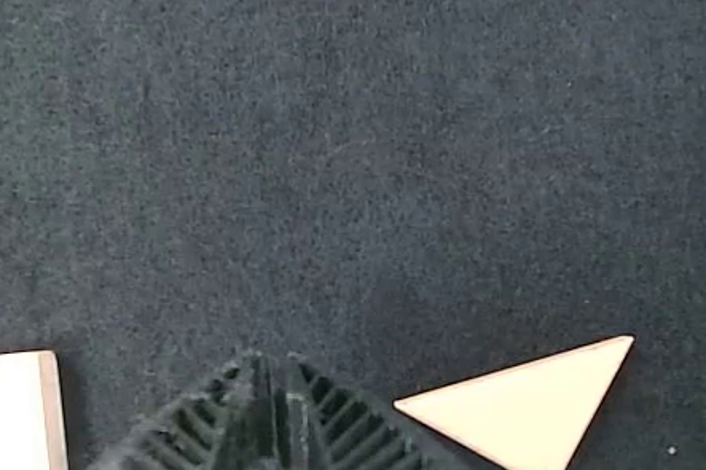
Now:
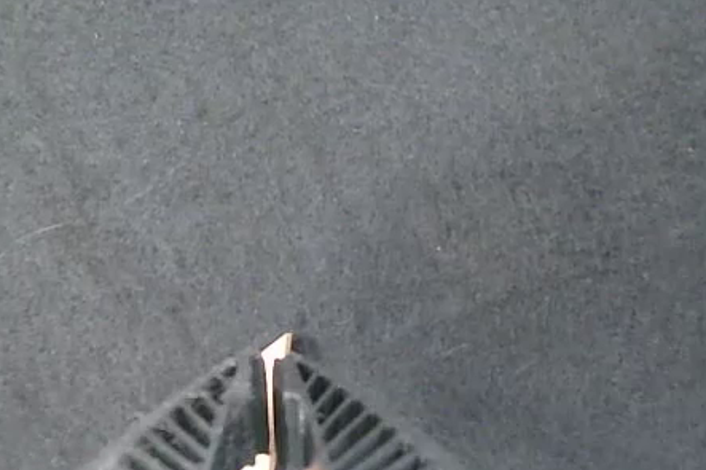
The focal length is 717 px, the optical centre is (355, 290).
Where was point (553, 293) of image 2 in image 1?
out of view
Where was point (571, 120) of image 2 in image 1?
out of view
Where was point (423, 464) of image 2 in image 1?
on the gripper
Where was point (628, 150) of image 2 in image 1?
out of view
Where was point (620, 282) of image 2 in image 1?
out of view
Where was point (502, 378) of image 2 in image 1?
out of view
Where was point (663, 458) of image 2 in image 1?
out of view
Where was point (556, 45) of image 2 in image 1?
out of view
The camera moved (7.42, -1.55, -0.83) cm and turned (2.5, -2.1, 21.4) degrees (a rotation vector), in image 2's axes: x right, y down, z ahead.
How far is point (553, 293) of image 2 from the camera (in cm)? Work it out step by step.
Same point in image 1: out of view, so can't triangulate
Estimated depth ≈ 15.2 cm
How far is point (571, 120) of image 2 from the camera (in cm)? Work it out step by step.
Same point in image 1: out of view, so can't triangulate
Estimated depth ≈ 15.5 cm
